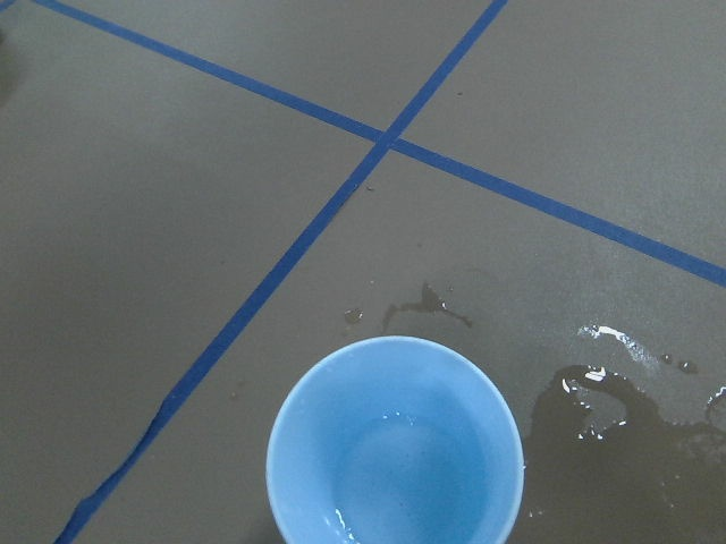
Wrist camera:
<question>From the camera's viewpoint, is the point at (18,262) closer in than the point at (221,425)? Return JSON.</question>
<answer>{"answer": false}</answer>
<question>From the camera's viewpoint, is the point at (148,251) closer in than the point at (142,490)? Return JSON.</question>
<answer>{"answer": false}</answer>
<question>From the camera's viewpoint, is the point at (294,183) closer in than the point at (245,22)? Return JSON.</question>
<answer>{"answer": true}</answer>
